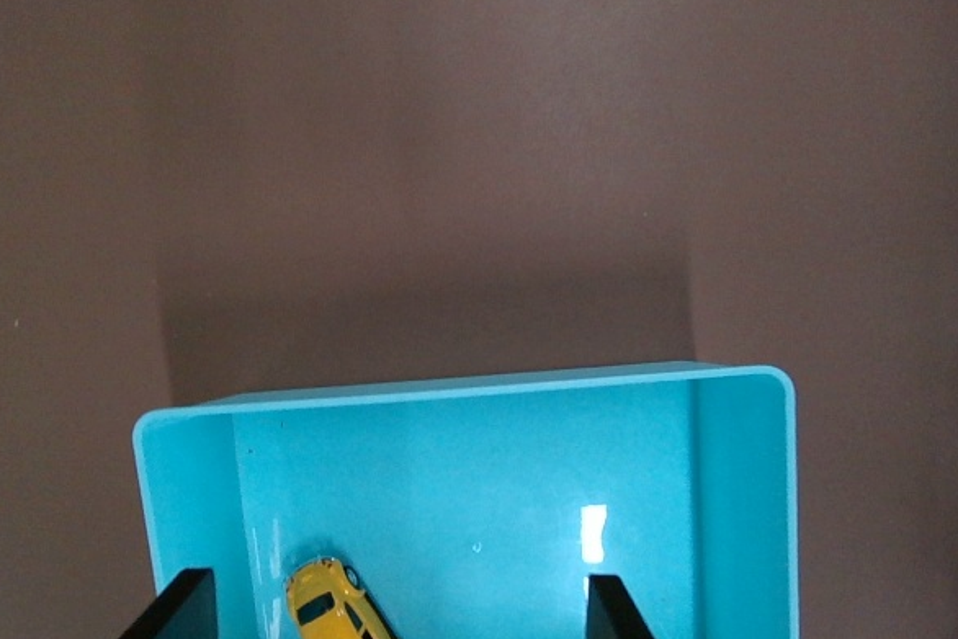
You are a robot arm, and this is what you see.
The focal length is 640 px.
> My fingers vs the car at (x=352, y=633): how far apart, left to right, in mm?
45 mm left.
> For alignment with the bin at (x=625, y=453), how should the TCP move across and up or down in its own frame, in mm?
It's 126 mm right and 29 mm down in the gripper's frame.
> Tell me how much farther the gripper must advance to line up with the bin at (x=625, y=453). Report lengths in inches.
It's 9.3 in.
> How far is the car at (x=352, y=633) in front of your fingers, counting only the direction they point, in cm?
Close to 20.4 cm.
